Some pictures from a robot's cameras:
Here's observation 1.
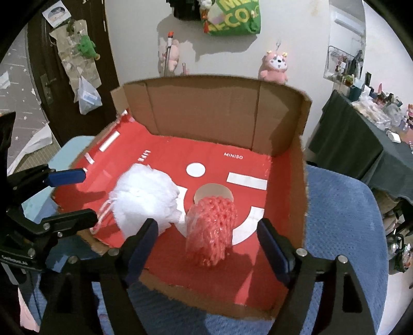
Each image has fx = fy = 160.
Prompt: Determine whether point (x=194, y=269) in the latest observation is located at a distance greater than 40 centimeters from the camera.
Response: no

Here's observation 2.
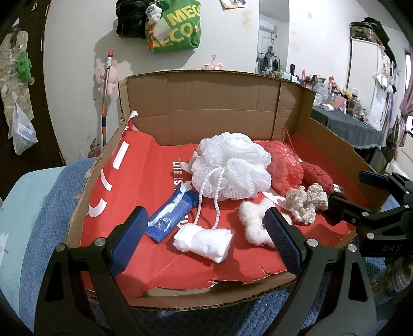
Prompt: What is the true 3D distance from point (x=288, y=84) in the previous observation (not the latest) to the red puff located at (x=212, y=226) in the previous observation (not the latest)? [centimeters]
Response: 109.2

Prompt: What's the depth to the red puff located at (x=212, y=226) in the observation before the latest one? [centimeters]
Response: 15.0

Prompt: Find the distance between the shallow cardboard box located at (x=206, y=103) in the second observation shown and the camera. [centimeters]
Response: 26.4

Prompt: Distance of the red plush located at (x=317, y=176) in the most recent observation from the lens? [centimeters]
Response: 19.3

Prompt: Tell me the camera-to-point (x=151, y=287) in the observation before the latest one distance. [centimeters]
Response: 11.7

